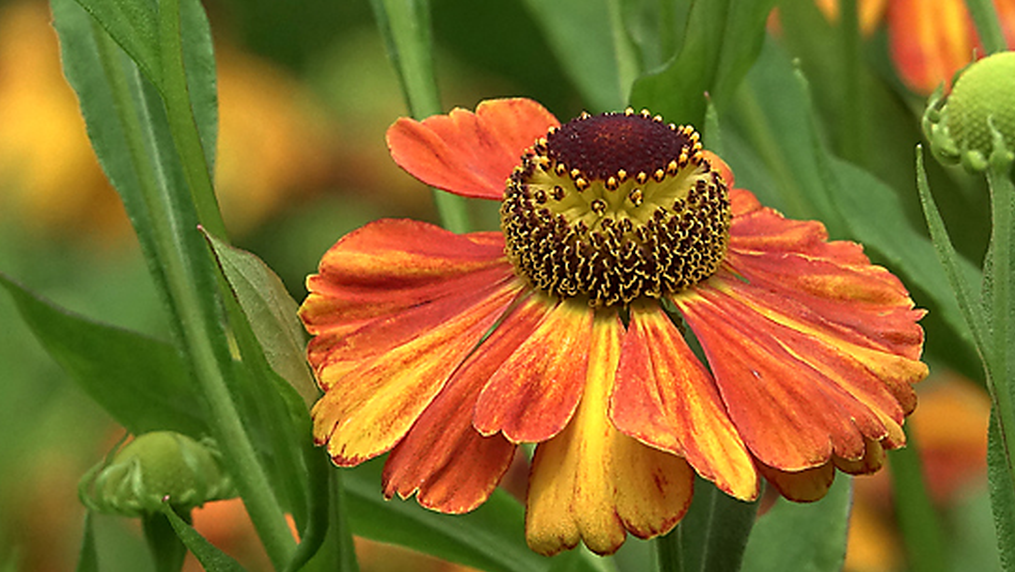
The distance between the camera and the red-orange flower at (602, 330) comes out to 12.6 in.
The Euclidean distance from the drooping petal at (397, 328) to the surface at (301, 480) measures 0.6 in.
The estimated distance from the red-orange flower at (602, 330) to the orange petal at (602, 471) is 0.9 in.
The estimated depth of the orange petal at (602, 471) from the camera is 11.8 in.
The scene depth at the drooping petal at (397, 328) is 12.4 in.
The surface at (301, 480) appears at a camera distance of 12.2 in.
